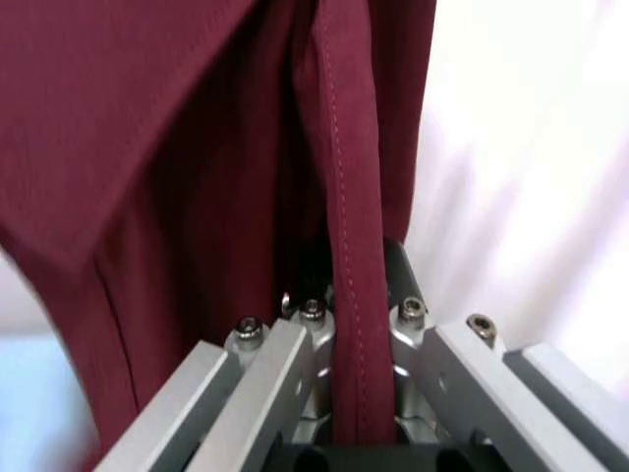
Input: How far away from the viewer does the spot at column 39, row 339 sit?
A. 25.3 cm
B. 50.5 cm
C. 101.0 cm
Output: B. 50.5 cm
